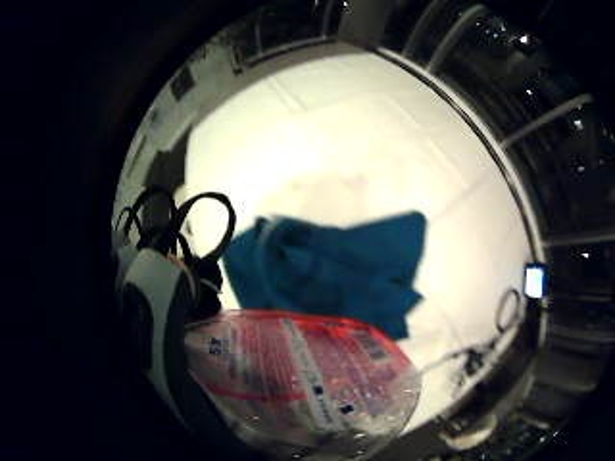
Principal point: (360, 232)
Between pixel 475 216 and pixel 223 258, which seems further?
pixel 475 216

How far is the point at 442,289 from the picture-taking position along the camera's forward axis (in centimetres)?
30.5

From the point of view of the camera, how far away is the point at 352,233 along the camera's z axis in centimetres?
27.7

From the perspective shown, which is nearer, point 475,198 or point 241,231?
point 241,231

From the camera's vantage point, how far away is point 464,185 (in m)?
0.356

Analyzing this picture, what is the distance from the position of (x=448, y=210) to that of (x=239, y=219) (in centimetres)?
46.1

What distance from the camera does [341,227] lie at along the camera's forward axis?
0.928 ft

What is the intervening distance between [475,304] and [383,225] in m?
0.332

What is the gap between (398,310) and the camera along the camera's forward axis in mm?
279

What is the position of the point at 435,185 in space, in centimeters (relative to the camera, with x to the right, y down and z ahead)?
(17.6, -11.1, 33.5)

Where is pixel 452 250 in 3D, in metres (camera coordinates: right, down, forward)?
(0.210, 0.042, 0.320)

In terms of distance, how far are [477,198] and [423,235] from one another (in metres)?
0.235

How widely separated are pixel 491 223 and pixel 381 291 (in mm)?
378

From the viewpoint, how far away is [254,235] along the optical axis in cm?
25.7

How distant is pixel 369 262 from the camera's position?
277mm

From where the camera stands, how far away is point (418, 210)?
1.039ft

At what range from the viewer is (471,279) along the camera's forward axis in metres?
0.320

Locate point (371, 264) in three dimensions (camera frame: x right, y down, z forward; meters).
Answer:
(0.020, 0.057, 0.278)

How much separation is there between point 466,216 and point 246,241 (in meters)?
0.500

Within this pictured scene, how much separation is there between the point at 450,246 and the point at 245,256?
43.6 centimetres
